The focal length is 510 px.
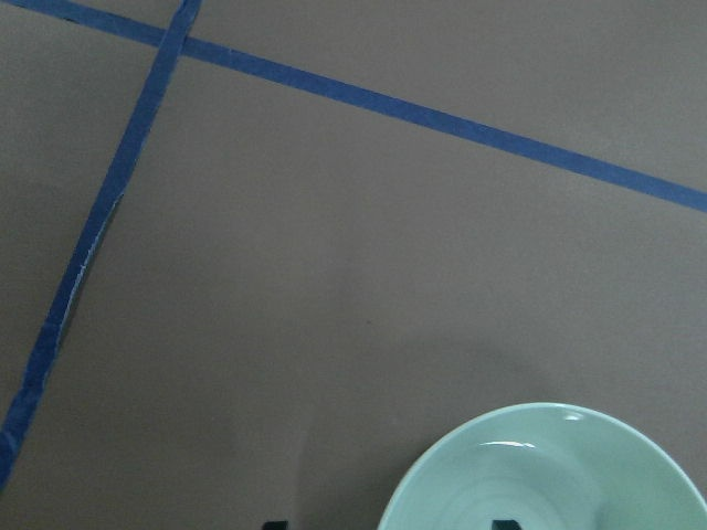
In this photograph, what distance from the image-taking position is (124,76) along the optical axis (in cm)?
23.2

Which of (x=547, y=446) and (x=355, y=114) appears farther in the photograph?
(x=355, y=114)

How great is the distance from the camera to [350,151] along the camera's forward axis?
0.234 metres

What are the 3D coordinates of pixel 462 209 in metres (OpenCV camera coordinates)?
(0.050, -0.026, 0.234)

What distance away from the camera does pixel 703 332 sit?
9.15 inches

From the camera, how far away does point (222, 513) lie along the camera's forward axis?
0.198 m

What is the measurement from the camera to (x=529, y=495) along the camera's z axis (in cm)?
20.6

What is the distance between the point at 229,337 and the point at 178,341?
2.0cm

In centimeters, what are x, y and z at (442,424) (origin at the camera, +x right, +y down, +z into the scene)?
(3.7, 6.6, 21.4)

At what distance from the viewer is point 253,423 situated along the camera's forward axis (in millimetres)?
206

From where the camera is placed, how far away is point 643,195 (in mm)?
244

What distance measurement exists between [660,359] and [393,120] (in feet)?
0.529

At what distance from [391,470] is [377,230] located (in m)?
0.101

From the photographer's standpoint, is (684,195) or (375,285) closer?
(375,285)

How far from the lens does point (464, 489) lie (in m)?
0.203

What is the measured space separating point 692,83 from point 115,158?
0.927 ft

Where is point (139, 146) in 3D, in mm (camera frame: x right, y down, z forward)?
(-94, -53, 226)

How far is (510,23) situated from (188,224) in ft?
0.611

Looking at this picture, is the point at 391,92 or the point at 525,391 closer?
the point at 525,391

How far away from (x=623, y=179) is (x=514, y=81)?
0.231 feet

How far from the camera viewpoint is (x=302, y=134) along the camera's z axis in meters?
0.234
